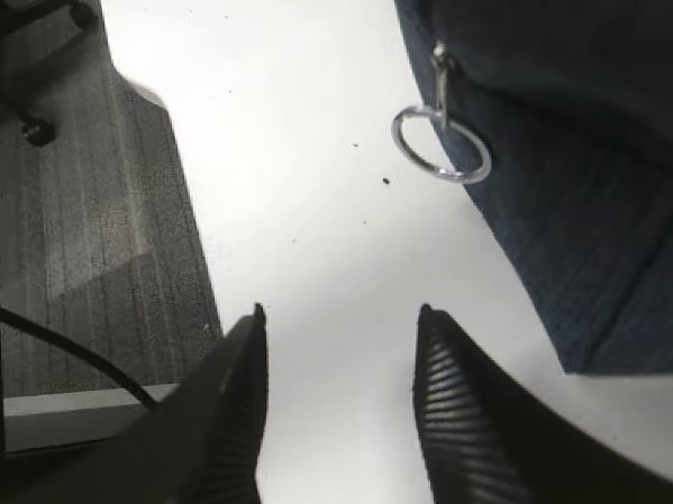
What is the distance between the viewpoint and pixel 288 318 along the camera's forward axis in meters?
0.22

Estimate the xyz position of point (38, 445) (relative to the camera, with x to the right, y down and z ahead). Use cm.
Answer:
(-29.9, 19.4, 57.1)

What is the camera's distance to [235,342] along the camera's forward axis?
0.10 metres

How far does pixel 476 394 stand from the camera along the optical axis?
85 mm

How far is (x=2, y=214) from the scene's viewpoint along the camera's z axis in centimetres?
147.3

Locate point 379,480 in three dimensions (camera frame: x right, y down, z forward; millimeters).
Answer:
(14, 74, 181)

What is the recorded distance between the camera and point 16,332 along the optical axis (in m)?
1.27

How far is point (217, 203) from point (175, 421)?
7.21 inches

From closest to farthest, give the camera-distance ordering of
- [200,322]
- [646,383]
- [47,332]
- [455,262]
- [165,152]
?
[646,383] → [455,262] → [47,332] → [200,322] → [165,152]

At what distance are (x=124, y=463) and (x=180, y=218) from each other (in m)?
1.23

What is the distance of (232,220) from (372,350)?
9.0cm

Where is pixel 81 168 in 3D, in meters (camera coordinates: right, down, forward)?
(-0.659, -0.216, 1.441)

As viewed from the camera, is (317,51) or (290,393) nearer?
(290,393)

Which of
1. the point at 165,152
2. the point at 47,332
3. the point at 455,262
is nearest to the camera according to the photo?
the point at 455,262

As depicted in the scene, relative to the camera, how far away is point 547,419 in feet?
0.26

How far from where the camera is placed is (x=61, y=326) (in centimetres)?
123.5

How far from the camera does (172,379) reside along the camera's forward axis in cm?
108.4

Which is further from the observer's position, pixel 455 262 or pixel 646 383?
pixel 455 262

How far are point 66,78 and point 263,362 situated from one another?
1.79 metres

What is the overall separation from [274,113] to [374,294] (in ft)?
0.36

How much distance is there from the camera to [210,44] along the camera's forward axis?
30.3 cm

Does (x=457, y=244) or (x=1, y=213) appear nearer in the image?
(x=457, y=244)

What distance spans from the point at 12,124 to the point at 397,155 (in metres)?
1.73
